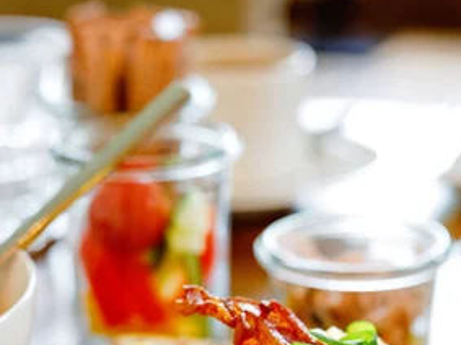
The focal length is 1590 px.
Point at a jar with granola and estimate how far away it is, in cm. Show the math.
Pixel: (357, 272)
Opposite edges: (256, 248), (432, 290)
Span in the image = sqrt((432 - 256)^2 + (290 - 248)^2) = 181 px
Physical span ≈ 7.3 cm
Distance = focal length * physical span / span in the image = 1590 * 7.3 / 181 = 64.1 cm
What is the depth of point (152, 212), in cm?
65.2
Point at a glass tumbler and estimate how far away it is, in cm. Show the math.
Pixel: (152, 227)
Opposite edges: (127, 334), (173, 124)
Span in the image = sqrt((173 - 127)^2 + (334 - 124)^2) = 215 px
Physical span ≈ 9.0 cm
Distance = focal length * physical span / span in the image = 1590 * 9.0 / 215 = 66.6 cm
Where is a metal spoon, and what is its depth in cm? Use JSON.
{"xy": [64, 197], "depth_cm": 59.3}
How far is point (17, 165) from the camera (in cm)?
81.8
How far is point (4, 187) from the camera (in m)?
0.81
